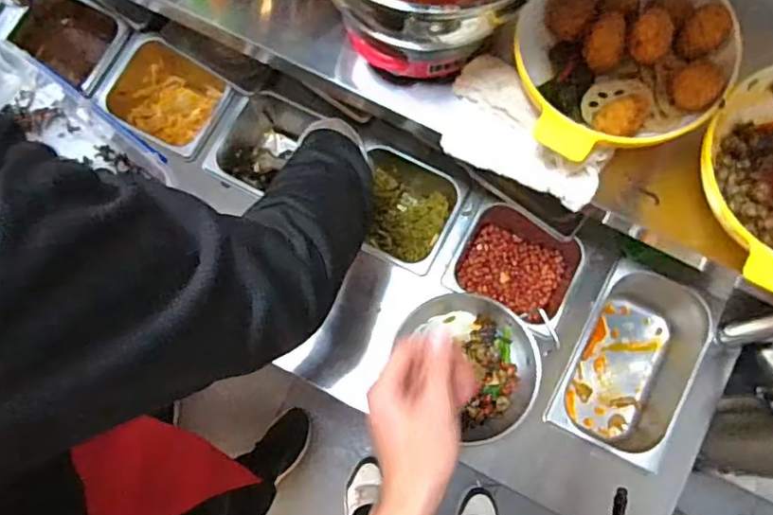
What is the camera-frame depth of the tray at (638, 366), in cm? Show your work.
Edge pixels: (672, 280), (598, 446)
Real size across the view ≈ 25.9 cm
Apparent size = sqrt((672 - 598)^2 + (446 - 280)^2) = 182 px
Focal length ≈ 600 px
Depth = focal length * real size / apparent size = 600 * 25.9 / 182 = 85.4 cm
